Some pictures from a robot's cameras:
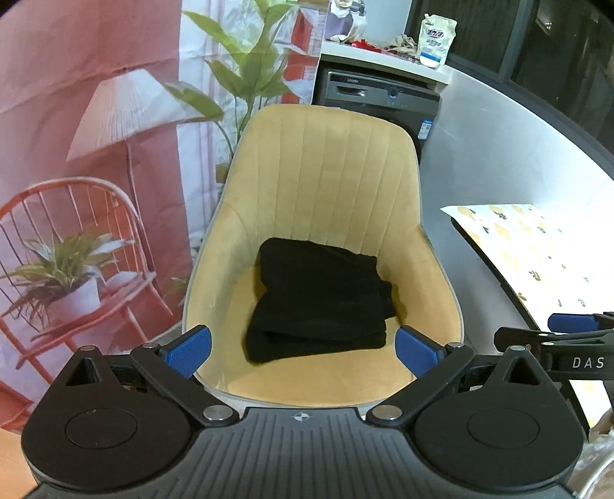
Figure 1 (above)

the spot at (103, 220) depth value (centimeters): 44.2
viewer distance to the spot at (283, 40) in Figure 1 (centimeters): 48.7
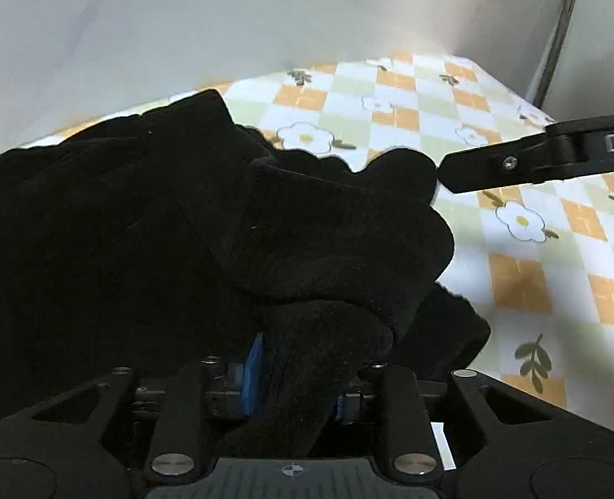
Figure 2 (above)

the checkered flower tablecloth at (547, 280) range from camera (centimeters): 31.9
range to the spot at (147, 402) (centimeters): 8.8
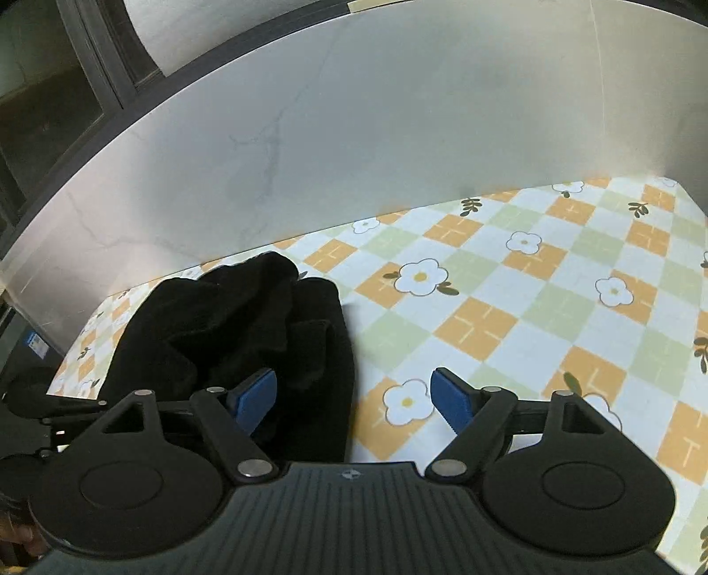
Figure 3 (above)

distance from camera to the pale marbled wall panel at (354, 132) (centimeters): 36.4
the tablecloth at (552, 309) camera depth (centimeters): 24.7
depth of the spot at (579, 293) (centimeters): 24.6
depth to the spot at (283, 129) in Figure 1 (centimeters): 56.7
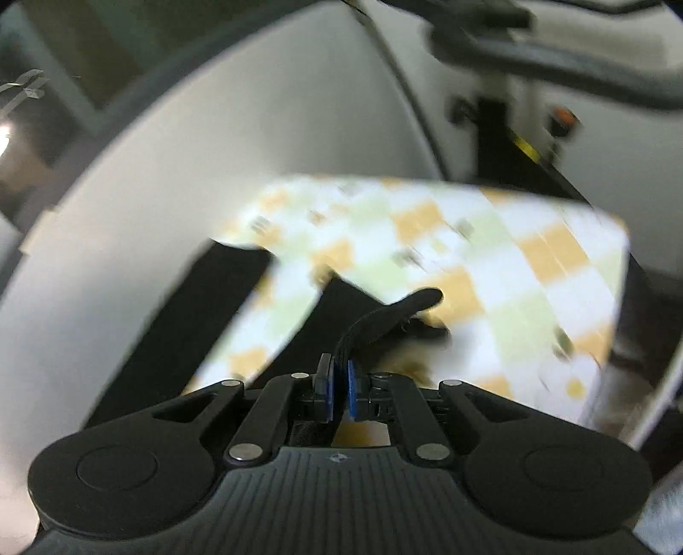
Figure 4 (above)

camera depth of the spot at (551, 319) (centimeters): 17.6
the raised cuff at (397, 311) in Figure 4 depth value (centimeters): 13.9
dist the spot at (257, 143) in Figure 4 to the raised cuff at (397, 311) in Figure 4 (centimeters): 51.1
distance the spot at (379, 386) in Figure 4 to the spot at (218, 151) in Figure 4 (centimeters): 52.4
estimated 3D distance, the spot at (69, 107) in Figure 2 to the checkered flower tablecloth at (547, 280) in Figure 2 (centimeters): 46.5
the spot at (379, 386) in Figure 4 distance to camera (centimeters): 9.6
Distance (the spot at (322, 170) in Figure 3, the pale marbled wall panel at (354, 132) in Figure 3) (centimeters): 6.8
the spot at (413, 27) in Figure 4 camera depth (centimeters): 51.2
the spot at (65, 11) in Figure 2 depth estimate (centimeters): 25.1
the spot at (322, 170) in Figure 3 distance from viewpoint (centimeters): 40.5
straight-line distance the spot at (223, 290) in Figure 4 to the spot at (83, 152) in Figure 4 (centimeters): 35.4
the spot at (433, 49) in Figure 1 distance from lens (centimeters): 92.0
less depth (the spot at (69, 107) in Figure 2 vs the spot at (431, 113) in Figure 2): spot at (69, 107) in Figure 2
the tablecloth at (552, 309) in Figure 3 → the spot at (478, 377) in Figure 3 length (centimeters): 9.5
